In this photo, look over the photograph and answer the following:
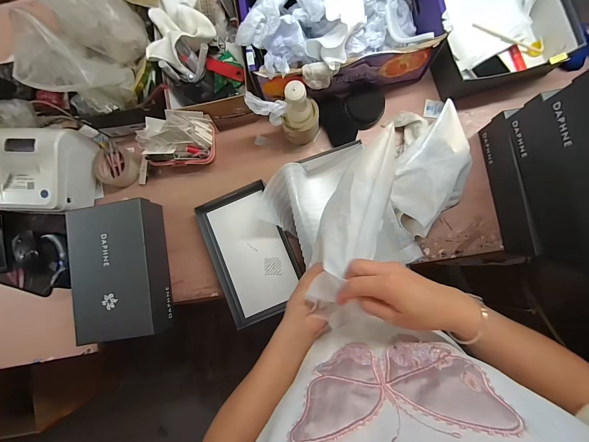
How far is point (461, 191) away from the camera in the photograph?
0.630m

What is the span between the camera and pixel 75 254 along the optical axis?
24.53 inches

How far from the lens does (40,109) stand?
75.1 cm

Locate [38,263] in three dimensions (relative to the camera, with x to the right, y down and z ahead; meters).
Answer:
(-0.653, 0.107, 0.723)

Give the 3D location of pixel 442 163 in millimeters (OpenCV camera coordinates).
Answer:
(304, -118, 580)

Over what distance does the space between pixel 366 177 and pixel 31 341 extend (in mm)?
1161

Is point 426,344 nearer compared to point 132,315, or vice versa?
point 426,344

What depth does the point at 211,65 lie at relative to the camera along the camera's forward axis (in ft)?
2.255

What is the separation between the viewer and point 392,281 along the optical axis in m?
0.302

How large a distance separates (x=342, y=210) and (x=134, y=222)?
18.65 inches

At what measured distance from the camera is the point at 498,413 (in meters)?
0.222

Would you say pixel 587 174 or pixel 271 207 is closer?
pixel 587 174

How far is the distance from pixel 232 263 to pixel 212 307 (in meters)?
0.650

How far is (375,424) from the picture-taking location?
0.785 feet

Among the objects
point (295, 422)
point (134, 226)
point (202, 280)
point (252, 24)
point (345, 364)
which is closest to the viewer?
point (295, 422)

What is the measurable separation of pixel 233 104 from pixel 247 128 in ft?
0.215

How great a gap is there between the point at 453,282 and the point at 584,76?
911mm

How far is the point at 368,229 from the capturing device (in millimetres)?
389

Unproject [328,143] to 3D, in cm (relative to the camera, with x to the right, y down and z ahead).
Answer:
(8.5, -19.2, 70.2)

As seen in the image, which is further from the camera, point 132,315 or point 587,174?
point 132,315

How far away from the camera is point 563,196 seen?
18.89 inches

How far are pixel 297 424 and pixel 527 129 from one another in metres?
0.612

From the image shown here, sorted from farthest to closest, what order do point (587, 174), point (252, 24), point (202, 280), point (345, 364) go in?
point (202, 280), point (252, 24), point (587, 174), point (345, 364)
